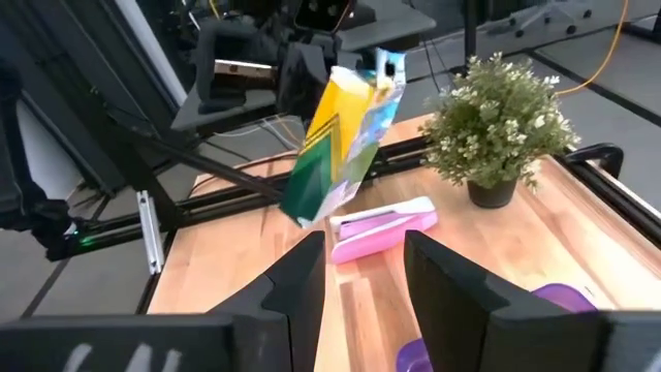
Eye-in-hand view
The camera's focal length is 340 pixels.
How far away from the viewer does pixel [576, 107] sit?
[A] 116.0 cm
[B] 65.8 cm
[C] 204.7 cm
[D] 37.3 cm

[C] 204.7 cm

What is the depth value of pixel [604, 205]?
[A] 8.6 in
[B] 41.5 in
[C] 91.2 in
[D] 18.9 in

[D] 18.9 in

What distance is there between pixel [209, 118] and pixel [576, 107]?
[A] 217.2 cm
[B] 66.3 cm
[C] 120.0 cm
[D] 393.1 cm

[A] 217.2 cm

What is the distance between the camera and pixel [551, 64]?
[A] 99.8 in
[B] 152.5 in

[A] 99.8 in

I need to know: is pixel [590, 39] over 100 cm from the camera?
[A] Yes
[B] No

[A] Yes

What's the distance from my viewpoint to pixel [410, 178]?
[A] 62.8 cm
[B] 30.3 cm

[A] 62.8 cm

